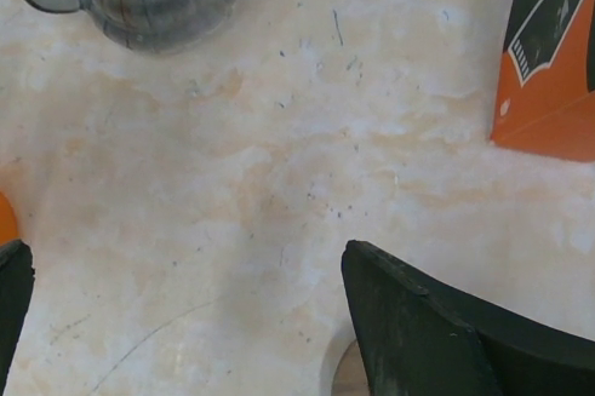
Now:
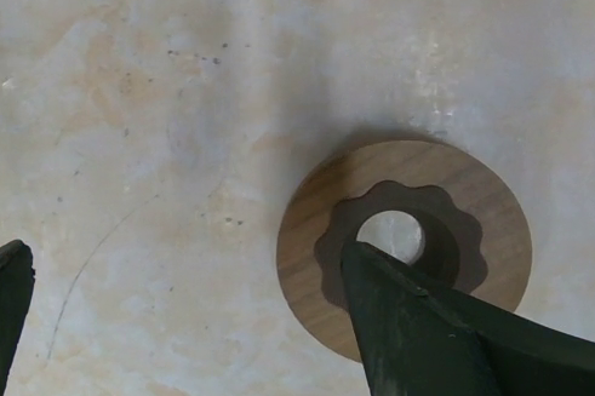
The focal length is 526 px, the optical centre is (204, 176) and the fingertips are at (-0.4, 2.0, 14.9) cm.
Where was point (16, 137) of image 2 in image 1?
[166, 204]
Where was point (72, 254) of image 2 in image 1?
[161, 310]
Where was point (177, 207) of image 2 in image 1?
[264, 307]
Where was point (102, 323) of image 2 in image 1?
[156, 378]
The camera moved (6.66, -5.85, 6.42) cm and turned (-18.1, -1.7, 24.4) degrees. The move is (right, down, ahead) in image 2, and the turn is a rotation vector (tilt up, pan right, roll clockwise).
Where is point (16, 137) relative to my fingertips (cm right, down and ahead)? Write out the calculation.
Same point in image 1: (166, 204)
Lens distortion: small
With the camera's turn undone = (166, 204) rotated by (18.1, 1.7, -24.4) degrees = (160, 50)
Shift in x = 160 − 16 = 144 px
Pixels from centre = 160 − 204 = -44 px
Depth = (focal length × move right − pixels from centre × move ahead) / shift = (526 × 6.66 − (-44) × 6.42) / 144 = (3503.16 − (-282.48)) / 144 = 3785.64 / 144 = 26.3 cm
Right of the camera = (x − centre x) × depth / focal length = (16 − 204) × 26.3 / 526 = -9.4 cm
Down from the camera = (y − centre y) × depth / focal length = (137 − 176) × 26.3 / 526 = -2.0 cm
From the fingertips = (right, down, depth) − fingertips = (-9.4, -2.0, 26.3) − (-0.4, 2.0, 14.9) = (-9.0, -4.0, 11.4) cm
Is that point where the fingertips would close? no
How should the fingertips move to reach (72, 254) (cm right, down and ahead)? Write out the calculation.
Same point in image 1: (161, 310)
Lens distortion: small
With the camera's turn undone = (161, 310) rotated by (18.1, 1.7, -24.4) degrees = (200, 148)
Shift in x = 200 − 72 = 128 px
Pixels from centre = 200 − 204 = -4 px
Depth = (focal length × move right − pixels from centre × move ahead) / shift = (526 × 6.66 − (-4) × 6.42) / 128 = (3503.16 − (-25.68)) / 128 = 3528.84 / 128 = 27.6 cm
Right of the camera = (x − centre x) × depth / focal length = (72 − 204) × 27.6 / 526 = -6.9 cm
Down from the camera = (y − centre y) × depth / focal length = (254 − 176) × 27.6 / 526 = 4.1 cm
From the fingertips = (right, down, depth) − fingertips = (-6.9, 4.1, 27.6) − (-0.4, 2.0, 14.9) = (-6.5, 2.1, 12.7) cm
Is that point where the fingertips would close? no
